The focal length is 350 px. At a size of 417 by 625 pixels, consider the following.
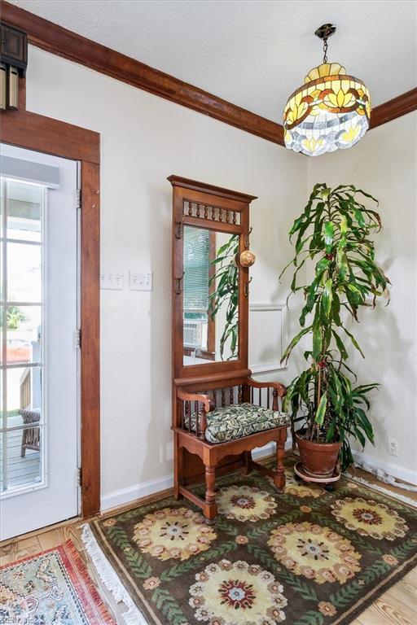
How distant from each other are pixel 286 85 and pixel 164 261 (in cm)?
149

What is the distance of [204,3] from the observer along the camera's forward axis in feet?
5.76

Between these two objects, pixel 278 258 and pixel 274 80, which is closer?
pixel 274 80

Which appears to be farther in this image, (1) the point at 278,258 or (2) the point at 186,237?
(1) the point at 278,258

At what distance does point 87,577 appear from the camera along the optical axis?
1.62 metres

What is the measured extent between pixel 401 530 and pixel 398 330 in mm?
1344

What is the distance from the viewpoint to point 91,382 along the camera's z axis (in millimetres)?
2084

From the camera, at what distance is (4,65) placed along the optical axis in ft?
5.76

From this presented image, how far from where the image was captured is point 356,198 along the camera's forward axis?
9.64 feet

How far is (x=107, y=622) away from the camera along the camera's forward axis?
1.39 metres

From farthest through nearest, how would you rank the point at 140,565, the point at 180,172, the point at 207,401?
the point at 180,172 → the point at 207,401 → the point at 140,565

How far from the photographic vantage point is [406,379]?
8.59ft

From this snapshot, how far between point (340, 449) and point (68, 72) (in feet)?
9.95

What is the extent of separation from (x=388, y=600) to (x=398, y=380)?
152 cm

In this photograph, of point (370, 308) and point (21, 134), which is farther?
point (370, 308)

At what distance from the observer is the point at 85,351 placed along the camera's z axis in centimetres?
207

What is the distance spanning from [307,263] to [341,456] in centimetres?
172

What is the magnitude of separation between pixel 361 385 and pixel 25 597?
8.35 feet

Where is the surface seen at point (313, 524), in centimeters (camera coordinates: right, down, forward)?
(61, 124, 204)

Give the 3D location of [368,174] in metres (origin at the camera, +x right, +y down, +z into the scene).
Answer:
(1.32, -1.13, 2.86)

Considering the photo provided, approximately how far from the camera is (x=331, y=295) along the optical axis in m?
2.31

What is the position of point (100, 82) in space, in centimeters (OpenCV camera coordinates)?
(-66, -141, 212)

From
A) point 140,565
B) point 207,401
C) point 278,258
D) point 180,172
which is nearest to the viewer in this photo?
point 140,565
